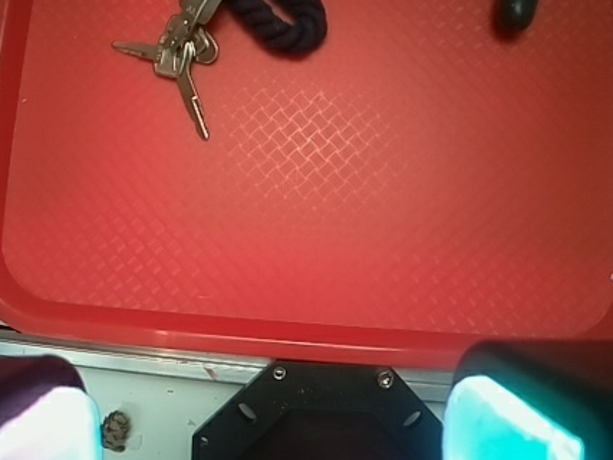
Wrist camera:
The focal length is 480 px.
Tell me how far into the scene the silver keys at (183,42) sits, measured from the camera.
11.1 inches
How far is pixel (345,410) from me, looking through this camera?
10.6 inches
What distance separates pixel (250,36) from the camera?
11.5 inches
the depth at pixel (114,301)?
11.0 inches
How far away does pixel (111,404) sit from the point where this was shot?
11.0 inches
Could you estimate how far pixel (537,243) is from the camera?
11.8 inches
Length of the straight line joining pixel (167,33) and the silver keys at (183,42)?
0.5 inches
